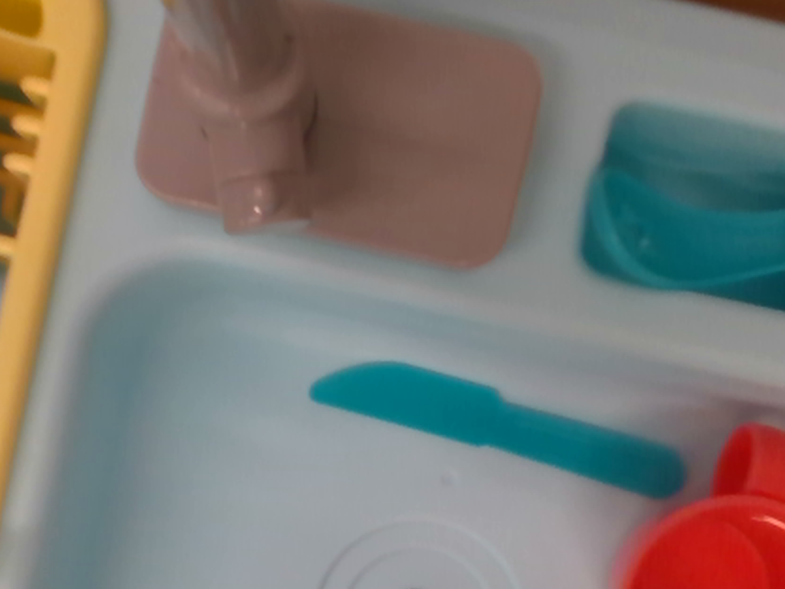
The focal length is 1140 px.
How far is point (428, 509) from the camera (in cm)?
32.7
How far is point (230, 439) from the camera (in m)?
0.329
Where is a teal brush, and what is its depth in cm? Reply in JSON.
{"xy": [752, 228], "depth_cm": 27.9}
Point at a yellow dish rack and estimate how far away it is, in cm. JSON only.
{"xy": [46, 228], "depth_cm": 26.1}
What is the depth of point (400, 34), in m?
0.251
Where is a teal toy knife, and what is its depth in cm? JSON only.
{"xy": [496, 422], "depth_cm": 32.5}
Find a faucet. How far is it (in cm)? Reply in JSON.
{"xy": [234, 59], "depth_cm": 19.2}
